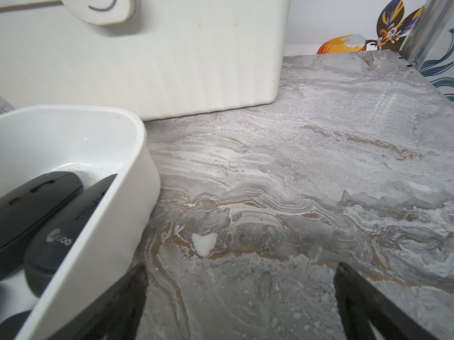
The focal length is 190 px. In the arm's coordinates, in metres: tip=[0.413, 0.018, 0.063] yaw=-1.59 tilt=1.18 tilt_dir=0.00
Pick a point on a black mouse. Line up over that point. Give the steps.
Black mouse: at (51, 243)
Going straight down, the gripper lands at: (246, 294)
Offset right in the picture: about -0.125 m
Offset up in the picture: about 0.020 m
Picture right, in the arm's axes = (cos(yaw), sin(yaw)) = (cos(-1.59), sin(-1.59)) = (-0.019, -1.000)
Picture up, in the arm's axes = (-sin(yaw), cos(yaw)) = (1.000, -0.019)
Move = offset right * picture right + offset up * picture up = -0.125 * (-0.019, -1.000) + 0.020 * (1.000, -0.019) = (0.022, 0.125) m
Target = tip + move = (0.413, 0.018) + (0.022, 0.125) = (0.435, 0.143) m
Distance to move = sqrt(0.022^2 + 0.125^2) = 0.127 m
Lined up already (within 0.02 m)? 0.127 >= 0.02, so no
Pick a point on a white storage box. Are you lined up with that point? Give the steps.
White storage box: at (193, 57)
Going straight down, the gripper lands at: (246, 294)
Offset right in the picture: about -0.053 m
Offset up in the picture: about 0.183 m
Picture right, in the arm's axes = (cos(yaw), sin(yaw)) = (cos(-1.59), sin(-1.59)) = (-0.019, -1.000)
Picture up, in the arm's axes = (-sin(yaw), cos(yaw)) = (1.000, -0.019)
Move = offset right * picture right + offset up * picture up = -0.053 * (-0.019, -1.000) + 0.183 * (1.000, -0.019) = (0.184, 0.050) m
Target = tip + move = (0.413, 0.018) + (0.184, 0.050) = (0.597, 0.068) m
Distance to move = sqrt(0.184^2 + 0.050^2) = 0.191 m
Lined up (within 0.02 m)? 0.191 >= 0.02, so no
